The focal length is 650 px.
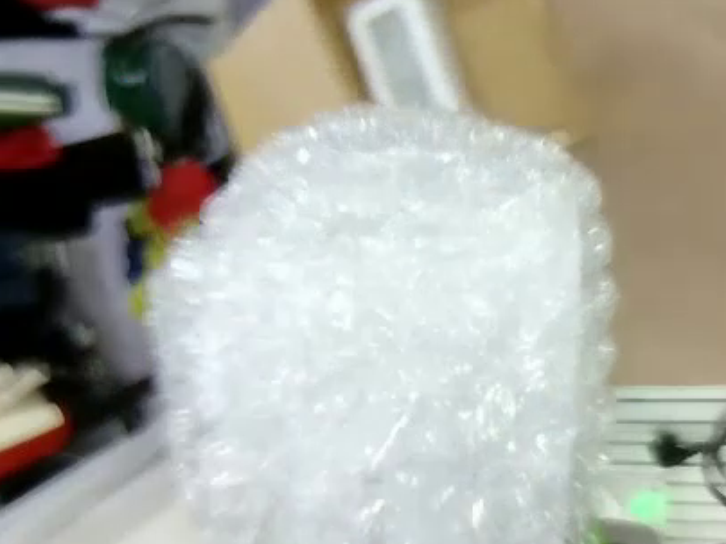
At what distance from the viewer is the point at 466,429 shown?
0.104 meters

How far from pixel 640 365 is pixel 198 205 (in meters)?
1.370

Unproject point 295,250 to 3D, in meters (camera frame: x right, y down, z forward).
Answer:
(-0.012, -0.004, 0.115)

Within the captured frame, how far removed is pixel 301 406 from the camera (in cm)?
10.9

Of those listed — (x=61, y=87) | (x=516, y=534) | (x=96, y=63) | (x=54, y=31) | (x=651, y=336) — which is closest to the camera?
(x=516, y=534)

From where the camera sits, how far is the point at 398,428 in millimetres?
104

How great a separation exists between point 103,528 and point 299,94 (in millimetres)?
1247

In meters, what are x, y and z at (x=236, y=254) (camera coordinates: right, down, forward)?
(-0.023, -0.003, 0.118)

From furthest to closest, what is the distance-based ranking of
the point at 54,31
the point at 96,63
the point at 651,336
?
1. the point at 96,63
2. the point at 54,31
3. the point at 651,336

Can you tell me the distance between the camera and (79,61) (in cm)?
189.0

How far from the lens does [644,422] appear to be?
73.4 cm

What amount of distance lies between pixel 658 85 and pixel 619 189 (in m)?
0.103

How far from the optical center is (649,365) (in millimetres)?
585

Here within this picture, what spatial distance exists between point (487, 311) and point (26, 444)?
1.635 m

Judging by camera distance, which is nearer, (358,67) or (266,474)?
(266,474)

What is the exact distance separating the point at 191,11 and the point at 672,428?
1755 millimetres

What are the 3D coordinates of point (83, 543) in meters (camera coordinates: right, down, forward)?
(-0.671, 0.619, 1.348)

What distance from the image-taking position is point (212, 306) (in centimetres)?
11.7

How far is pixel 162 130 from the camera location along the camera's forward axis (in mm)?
1753

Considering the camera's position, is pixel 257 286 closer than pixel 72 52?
Yes

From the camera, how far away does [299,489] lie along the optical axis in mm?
106

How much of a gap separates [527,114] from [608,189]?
0.339ft

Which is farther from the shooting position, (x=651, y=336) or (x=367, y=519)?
(x=651, y=336)
